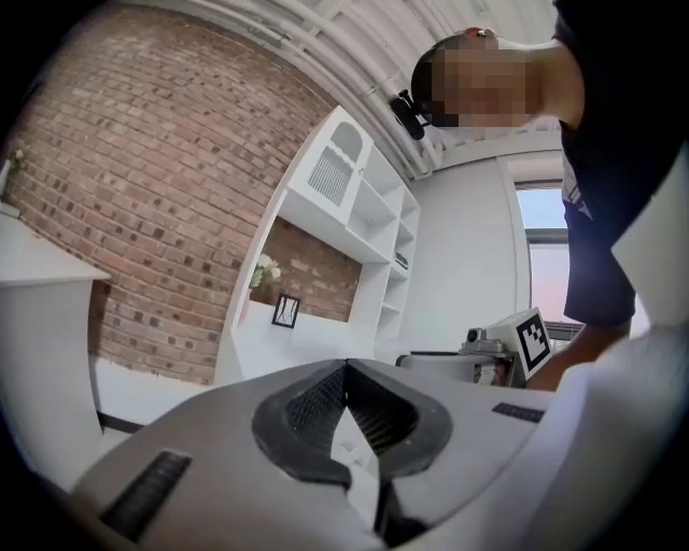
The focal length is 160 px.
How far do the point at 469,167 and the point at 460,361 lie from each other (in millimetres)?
2346

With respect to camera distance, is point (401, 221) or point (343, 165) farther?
point (401, 221)

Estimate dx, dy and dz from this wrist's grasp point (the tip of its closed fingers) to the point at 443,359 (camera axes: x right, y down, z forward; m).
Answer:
(0.085, 0.031, 0.026)

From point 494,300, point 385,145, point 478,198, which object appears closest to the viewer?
point 494,300

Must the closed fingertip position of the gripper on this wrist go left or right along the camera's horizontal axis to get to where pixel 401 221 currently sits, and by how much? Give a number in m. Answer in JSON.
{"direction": "right", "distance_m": 0.382}

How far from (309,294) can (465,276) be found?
1276mm

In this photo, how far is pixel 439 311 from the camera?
1.276 metres

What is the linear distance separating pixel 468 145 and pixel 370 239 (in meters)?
1.847

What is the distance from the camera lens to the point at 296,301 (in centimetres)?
83.9

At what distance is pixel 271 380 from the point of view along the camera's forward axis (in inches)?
2.75

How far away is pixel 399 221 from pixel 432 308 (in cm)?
80.6

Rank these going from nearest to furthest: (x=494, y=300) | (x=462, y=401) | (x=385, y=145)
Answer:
(x=462, y=401)
(x=494, y=300)
(x=385, y=145)

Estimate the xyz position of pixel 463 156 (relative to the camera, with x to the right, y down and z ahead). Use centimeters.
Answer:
(136.2, -139.4, 144.0)

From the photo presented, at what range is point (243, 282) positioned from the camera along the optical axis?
506mm

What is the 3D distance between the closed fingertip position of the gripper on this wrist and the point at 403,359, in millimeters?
67

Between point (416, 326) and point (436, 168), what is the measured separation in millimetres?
1751

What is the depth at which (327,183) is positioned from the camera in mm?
682

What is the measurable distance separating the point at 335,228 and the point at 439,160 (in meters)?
1.665

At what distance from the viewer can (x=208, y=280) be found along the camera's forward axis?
2.071 feet

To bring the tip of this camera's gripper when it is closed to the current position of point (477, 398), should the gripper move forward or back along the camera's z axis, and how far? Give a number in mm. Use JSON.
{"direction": "back", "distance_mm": 66}

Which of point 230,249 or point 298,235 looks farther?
point 298,235

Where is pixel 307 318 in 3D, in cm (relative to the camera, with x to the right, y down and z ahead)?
(-23.5, 25.3, 89.5)

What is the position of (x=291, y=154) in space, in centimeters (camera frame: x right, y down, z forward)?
(-37.3, -78.1, 88.9)

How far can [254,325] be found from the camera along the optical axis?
2.274 feet

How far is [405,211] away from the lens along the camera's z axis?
1.458m

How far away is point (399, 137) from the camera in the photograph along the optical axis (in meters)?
1.335

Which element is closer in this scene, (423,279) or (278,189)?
(278,189)
